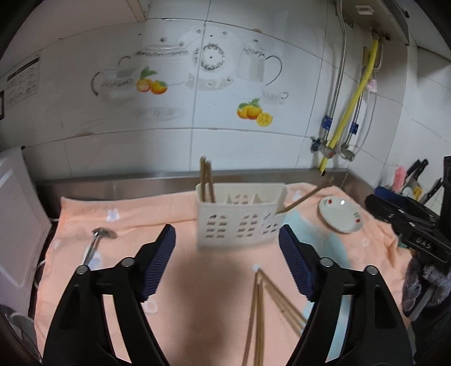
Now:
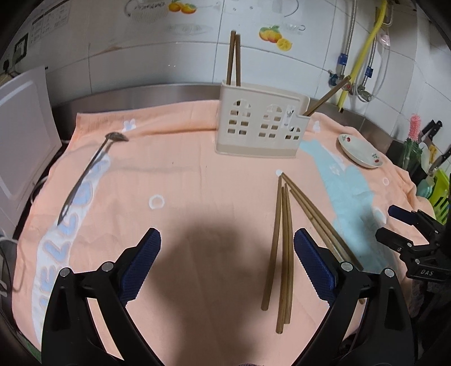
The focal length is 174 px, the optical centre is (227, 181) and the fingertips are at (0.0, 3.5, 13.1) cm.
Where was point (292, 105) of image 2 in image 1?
[268, 209]
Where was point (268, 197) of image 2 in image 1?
[245, 297]
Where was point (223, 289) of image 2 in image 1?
out of view
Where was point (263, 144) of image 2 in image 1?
[240, 242]
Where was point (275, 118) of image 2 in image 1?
[251, 222]
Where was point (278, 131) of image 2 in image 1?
[255, 231]
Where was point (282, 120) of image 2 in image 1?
[258, 223]
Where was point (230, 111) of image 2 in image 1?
[207, 223]
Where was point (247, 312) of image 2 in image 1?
out of view
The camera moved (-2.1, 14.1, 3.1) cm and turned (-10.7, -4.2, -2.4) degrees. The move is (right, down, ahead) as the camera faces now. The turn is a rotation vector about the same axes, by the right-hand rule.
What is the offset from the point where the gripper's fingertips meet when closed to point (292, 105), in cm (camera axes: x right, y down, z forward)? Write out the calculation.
Match in image 1: (268, 209)
Lens distortion: too large to triangulate
Depth ≈ 28.8 cm
Right of the camera ≈ 12.2 cm
Down from the camera ≈ -14.4 cm
From the fingertips = (right, down, depth) - fingertips = (12.2, -14.4, 28.8) - (0.0, 3.5, 13.1) = (12.2, -17.9, 15.7) cm
Between the fingers? no
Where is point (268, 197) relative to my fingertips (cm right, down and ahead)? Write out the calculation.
Match in image 1: (245, 297)
Lens distortion: too large to triangulate
Depth ≈ 28.1 cm
Right of the camera ≈ 6.8 cm
Down from the camera ≈ 2.6 cm
From the fingertips = (right, down, depth) - fingertips = (6.8, 2.6, 28.1) - (0.0, 3.5, 13.1) = (6.8, -0.9, 15.0) cm
Between the fingers? no
